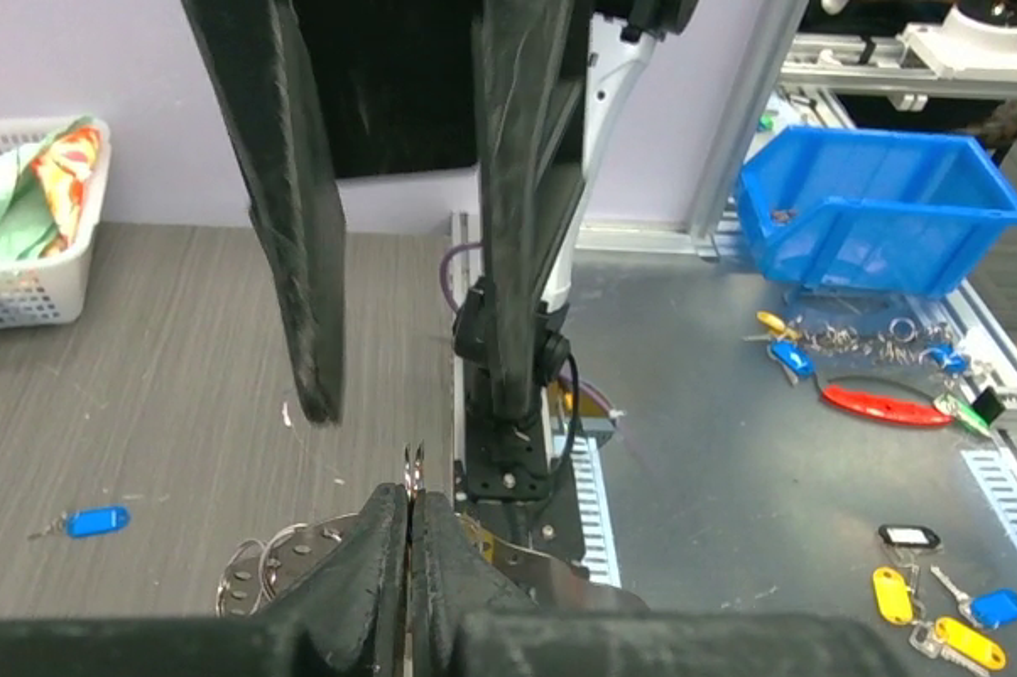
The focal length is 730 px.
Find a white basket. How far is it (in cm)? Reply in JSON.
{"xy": [21, 294], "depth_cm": 67.5}
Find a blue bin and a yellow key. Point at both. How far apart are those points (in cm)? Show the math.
Blue bin: pixel (936, 189), depth ≈ 84.2 cm
Yellow key: pixel (957, 633), depth ≈ 54.0 cm
Gap across the image ≈ 47.0 cm
Depth gap = 84.2 - 54.0 = 30.2 cm
Total distance = √(gap across the image² + depth gap²) = √(47.0² + 30.2²) = 55.9 cm
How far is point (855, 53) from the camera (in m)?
1.203
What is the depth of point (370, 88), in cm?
16.3
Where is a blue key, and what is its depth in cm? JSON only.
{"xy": [997, 608], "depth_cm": 55.6}
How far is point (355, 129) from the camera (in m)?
0.170
